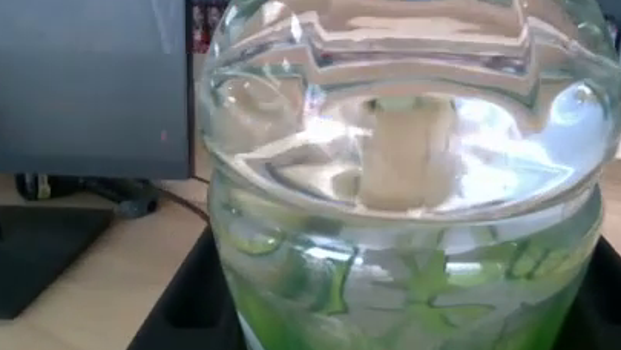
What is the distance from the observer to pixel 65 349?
400mm

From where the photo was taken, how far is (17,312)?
1.427 feet

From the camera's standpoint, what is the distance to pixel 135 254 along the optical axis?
1.725 feet

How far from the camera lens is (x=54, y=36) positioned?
43.8 centimetres

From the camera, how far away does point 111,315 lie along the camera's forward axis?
43.6cm

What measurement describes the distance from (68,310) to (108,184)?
0.21 meters

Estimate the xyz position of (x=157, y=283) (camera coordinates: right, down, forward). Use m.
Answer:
(-0.140, 0.101, 0.476)

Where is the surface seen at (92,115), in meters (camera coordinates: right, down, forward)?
(-0.181, -0.049, 0.441)

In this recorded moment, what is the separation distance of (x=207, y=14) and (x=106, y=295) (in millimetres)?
1455

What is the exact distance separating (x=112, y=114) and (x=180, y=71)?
6.9 centimetres

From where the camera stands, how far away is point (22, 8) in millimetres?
439

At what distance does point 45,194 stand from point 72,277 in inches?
7.20

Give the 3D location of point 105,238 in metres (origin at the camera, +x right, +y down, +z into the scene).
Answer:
(-0.216, 0.068, 0.553)

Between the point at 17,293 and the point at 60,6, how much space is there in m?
0.24

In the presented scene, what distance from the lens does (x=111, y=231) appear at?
0.57 meters

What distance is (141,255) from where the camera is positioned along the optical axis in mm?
522

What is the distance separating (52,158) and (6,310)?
0.427 ft

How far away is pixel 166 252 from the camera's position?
1.729ft
